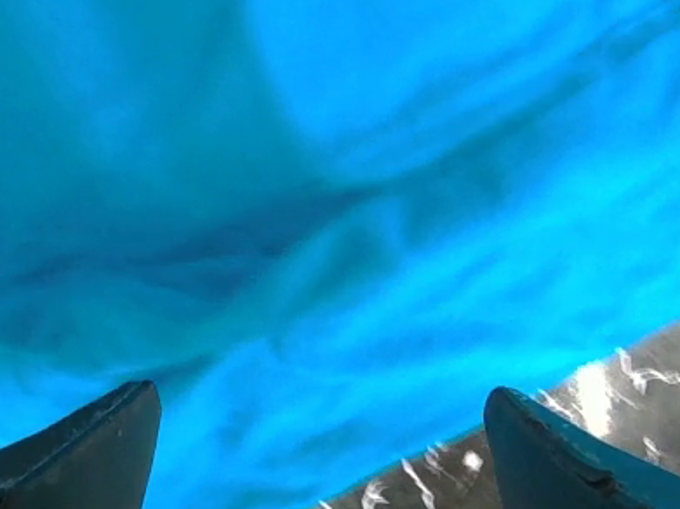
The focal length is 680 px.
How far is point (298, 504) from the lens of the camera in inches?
8.27

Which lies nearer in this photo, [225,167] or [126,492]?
[126,492]

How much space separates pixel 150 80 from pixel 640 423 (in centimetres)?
22.7

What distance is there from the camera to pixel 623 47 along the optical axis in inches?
6.99

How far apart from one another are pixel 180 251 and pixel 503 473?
0.290ft

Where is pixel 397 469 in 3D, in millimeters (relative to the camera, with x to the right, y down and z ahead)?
(20, 75, 231)

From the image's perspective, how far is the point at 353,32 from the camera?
15.5cm

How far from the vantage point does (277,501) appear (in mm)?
208

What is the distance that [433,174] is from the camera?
17.0 centimetres

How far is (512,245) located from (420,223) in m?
0.04

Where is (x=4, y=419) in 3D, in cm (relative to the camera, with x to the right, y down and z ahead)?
(-8.1, 4.0, 15.8)

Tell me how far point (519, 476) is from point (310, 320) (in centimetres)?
7.5

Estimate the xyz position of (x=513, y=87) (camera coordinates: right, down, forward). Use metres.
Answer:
(0.043, -0.041, 0.172)

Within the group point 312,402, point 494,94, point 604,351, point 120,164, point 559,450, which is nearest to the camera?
point 559,450

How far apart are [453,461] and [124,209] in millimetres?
150

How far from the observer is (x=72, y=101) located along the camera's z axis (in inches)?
5.56

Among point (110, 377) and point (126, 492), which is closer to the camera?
point (126, 492)

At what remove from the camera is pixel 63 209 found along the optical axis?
0.15 meters

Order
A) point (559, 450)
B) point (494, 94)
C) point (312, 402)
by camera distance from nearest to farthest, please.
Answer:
point (559, 450) → point (494, 94) → point (312, 402)

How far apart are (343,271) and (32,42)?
0.08 meters

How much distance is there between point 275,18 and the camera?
5.82 inches

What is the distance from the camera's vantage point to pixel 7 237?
0.15 m

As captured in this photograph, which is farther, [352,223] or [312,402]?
[312,402]
